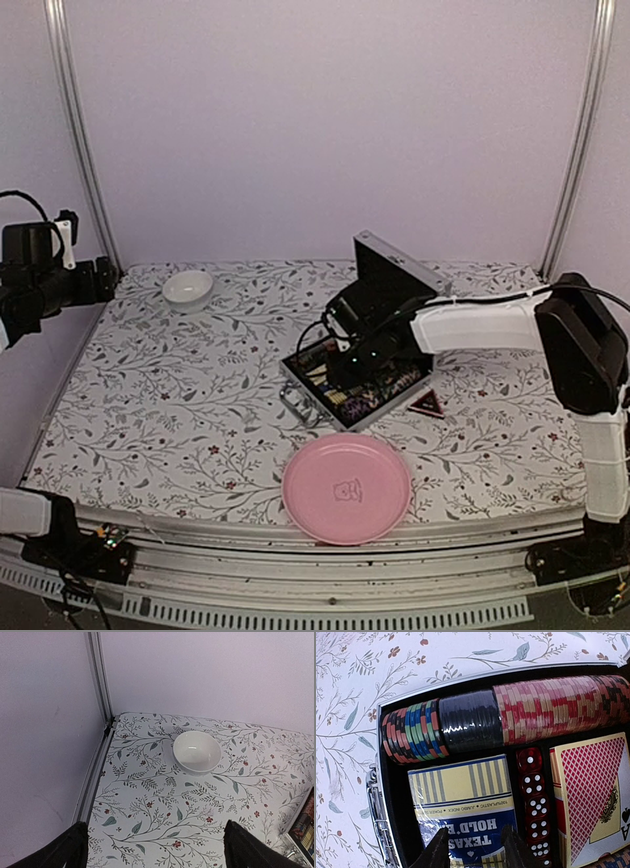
If you want to line up with the silver case at (375,794), is it a left or a right move? left
How far is the wrapped card deck at (463,794) from my fingertips? No need to be exact. 1 in
gripper pushed 3 in where it points... still short of the silver case at (375,794)? Write 1 for yes and 0 for no. 0
